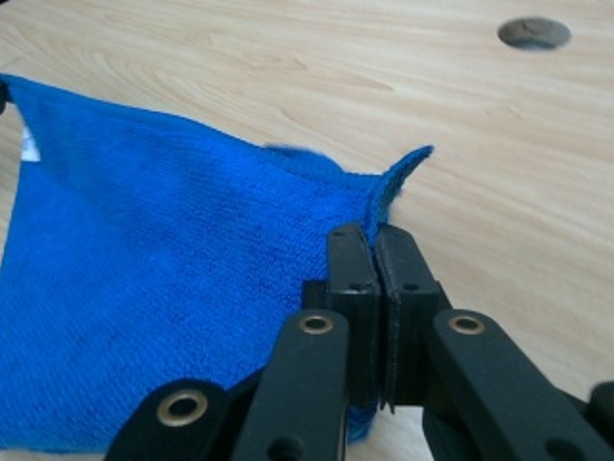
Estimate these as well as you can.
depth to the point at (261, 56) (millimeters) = 333
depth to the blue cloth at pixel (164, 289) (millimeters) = 201
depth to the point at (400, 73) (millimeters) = 289
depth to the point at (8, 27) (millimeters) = 450
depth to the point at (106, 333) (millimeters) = 192
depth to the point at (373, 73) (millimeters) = 294
